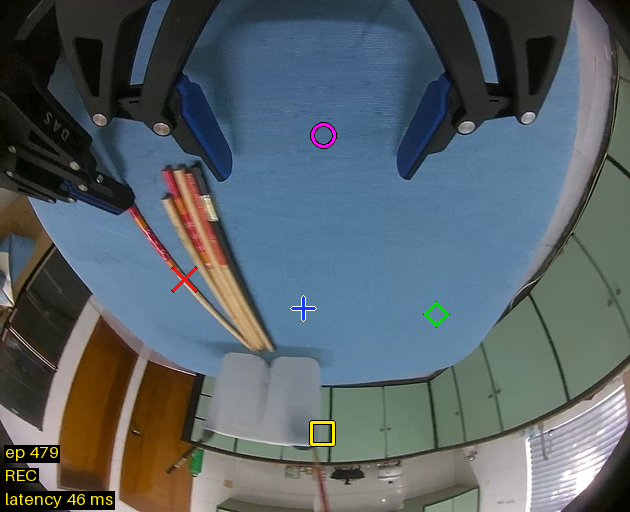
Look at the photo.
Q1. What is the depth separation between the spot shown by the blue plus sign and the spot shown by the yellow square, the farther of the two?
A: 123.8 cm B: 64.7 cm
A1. A

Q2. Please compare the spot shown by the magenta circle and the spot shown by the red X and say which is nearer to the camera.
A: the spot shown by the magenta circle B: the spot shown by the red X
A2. A

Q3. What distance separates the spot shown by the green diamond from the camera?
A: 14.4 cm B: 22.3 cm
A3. B

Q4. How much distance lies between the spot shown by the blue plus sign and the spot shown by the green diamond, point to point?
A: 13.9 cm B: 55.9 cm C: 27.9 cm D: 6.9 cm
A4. A

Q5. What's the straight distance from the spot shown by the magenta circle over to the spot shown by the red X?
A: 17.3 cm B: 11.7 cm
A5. A

